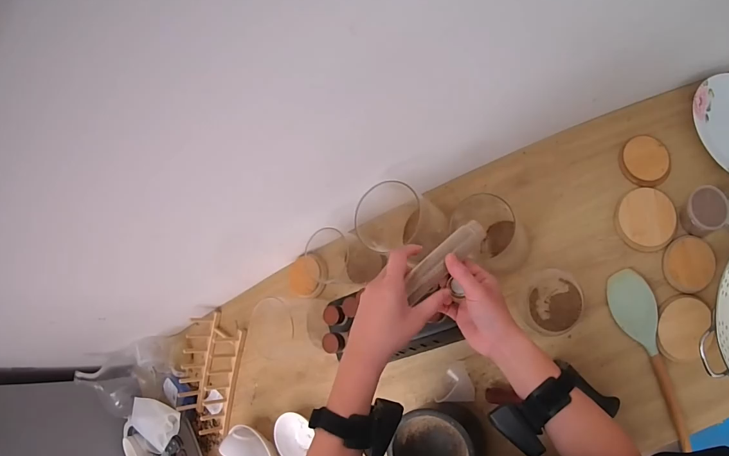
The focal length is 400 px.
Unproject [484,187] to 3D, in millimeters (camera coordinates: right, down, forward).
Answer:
(192, -68, 619)

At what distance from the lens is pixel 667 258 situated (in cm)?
44.2

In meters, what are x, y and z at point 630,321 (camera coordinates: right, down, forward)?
(0.368, 0.123, 0.447)

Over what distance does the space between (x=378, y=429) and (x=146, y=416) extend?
2.581ft

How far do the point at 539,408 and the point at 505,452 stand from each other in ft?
0.639

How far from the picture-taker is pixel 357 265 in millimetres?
706

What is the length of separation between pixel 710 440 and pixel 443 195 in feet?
3.081

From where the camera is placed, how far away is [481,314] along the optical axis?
1.281 ft

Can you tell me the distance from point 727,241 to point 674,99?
0.856 ft

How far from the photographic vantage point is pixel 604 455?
271 mm

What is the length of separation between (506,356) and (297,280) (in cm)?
46.9

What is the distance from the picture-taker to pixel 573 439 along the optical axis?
0.298 metres

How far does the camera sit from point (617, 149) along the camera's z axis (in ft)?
1.705

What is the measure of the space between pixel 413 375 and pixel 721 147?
64.8 cm

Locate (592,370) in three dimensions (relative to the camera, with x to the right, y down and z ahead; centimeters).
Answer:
(32.4, 20.1, 47.0)

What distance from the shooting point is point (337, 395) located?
1.196 ft

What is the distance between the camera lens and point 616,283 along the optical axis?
18.63 inches

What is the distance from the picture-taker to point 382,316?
37.9cm
